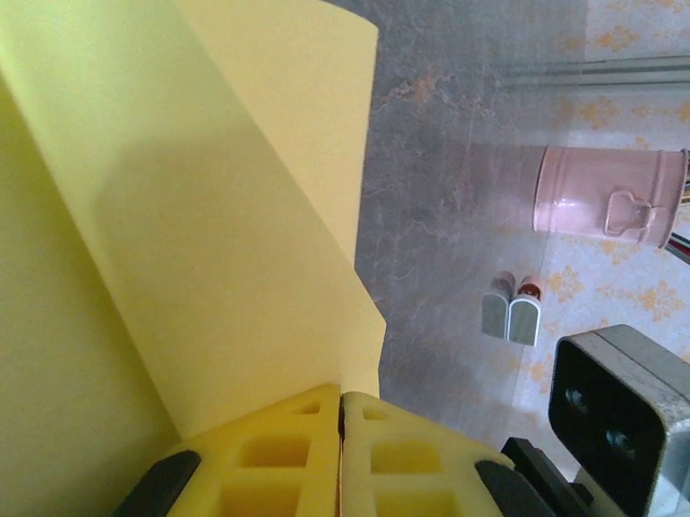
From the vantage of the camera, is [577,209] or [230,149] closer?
[230,149]

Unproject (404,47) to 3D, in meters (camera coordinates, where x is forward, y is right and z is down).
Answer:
(0.122, 0.019, -0.062)

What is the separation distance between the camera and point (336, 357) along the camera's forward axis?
96mm

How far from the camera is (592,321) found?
0.626m

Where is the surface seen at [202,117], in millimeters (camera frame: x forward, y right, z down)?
(63, -21, -21)

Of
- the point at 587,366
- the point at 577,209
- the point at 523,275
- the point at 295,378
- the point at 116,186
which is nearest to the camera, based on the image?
the point at 116,186

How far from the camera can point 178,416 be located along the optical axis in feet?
0.225

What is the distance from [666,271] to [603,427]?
0.599m

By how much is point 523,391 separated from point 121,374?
0.693 m

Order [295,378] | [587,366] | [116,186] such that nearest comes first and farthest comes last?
[116,186], [295,378], [587,366]

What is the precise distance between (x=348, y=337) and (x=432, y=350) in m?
0.114

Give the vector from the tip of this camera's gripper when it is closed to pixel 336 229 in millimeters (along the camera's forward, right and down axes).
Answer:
(9, -2, -42)

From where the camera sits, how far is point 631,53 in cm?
62.5

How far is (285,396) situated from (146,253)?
40 mm

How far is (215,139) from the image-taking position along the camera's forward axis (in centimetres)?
6.5

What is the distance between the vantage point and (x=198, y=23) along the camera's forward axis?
0.060m

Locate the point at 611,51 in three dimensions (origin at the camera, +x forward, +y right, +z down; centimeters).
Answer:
(63.1, 40.9, -31.3)

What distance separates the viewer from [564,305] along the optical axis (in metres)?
0.648

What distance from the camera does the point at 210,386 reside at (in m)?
0.071

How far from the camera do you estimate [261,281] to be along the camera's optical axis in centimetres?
7.6

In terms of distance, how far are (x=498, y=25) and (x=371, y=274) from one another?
15.4 cm

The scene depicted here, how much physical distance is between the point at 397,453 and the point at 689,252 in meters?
0.431

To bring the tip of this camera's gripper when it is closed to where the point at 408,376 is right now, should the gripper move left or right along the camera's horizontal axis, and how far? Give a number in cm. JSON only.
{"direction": "right", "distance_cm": 2.8}

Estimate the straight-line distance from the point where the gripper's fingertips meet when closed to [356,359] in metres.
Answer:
0.015

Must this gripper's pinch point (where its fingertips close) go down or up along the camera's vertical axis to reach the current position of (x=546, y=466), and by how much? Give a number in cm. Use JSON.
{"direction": "down", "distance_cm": 4.5}

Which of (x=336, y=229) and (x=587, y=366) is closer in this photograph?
(x=336, y=229)

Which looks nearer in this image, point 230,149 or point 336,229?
point 230,149
